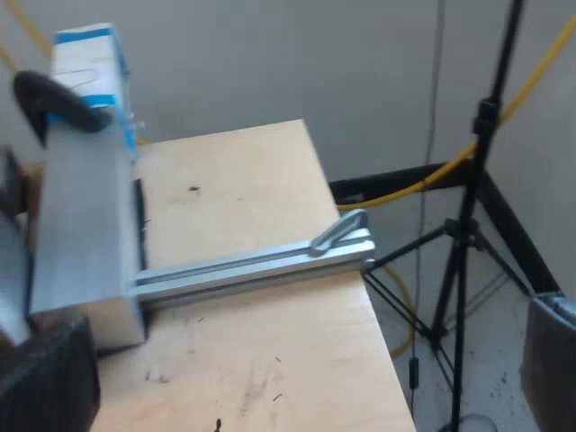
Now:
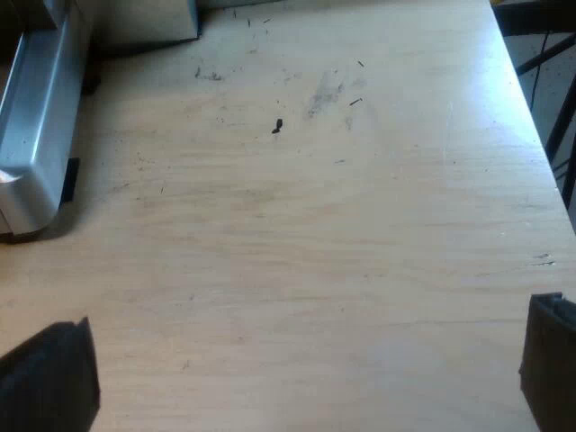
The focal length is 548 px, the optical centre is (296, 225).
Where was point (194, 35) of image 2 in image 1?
[142, 340]
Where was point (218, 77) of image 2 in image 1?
[165, 380]
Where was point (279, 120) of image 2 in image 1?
[218, 420]
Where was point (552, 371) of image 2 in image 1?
on the gripper
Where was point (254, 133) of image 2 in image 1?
out of view
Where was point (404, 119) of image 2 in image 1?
[315, 412]
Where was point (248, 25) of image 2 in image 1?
[186, 325]
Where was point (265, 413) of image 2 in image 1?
out of view
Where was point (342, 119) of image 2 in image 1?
[268, 415]
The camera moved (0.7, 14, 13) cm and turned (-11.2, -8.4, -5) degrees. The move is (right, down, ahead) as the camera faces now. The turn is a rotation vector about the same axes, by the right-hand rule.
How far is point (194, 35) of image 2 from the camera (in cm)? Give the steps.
In image 1: (142, 340)
Lens distortion: small
Without the rotation = (142, 340) rotated by (11.2, 8.4, 5) degrees = (224, 220)
Parallax in y = 220 - 35 = 185 px
Pixels from centre = 220 - 225 = -5 px
Depth = (focal length · move down - pixels from centre · move ahead) / parallax = (548 · 14 - (-5) · 13) / 185 = (7672 - (-65)) / 185 = 7737 / 185 = 41.8 cm
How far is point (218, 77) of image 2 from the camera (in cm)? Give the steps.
In image 1: (165, 380)
Lens distortion: small
Without the rotation = (165, 380) rotated by (11.2, 8.4, 5) degrees = (243, 259)
Parallax in y = 259 - 77 = 182 px
Pixels from centre = 259 - 225 = 34 px
Depth = (focal length · move down - pixels from centre · move ahead) / parallax = (548 · 14 - 34 · 13) / 182 = (7672 - 442) / 182 = 7230 / 182 = 39.7 cm
